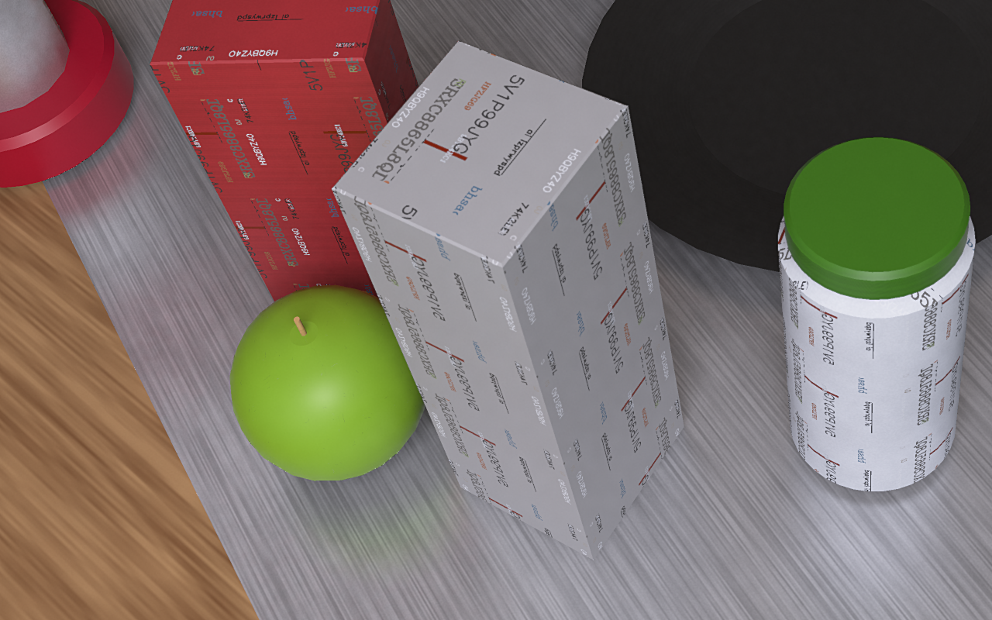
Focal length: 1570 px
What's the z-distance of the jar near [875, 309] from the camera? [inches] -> 20.6
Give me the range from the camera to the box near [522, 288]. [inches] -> 19.2
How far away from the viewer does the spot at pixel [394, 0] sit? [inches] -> 33.1
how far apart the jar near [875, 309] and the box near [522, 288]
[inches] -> 4.9
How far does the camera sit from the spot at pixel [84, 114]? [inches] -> 31.3
